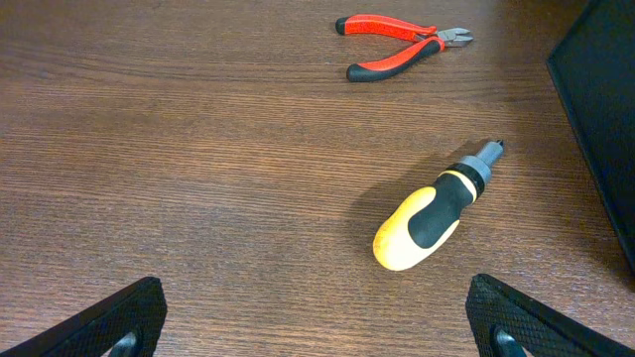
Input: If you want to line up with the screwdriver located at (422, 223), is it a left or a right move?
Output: Right, judging by the image.
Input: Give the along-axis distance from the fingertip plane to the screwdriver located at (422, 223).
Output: Approximately 6.6 centimetres.
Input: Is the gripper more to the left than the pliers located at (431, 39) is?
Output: Yep.
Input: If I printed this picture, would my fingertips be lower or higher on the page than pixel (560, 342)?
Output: In the picture, the fingertips appear higher than pixel (560, 342).
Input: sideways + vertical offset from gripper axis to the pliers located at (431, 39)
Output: The gripper should go 8.9 centimetres right and 6.0 centimetres up.
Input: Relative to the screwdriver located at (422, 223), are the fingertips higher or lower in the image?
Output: The fingertips are lower in the image.
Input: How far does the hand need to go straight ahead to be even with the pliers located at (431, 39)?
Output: 20.5 centimetres.
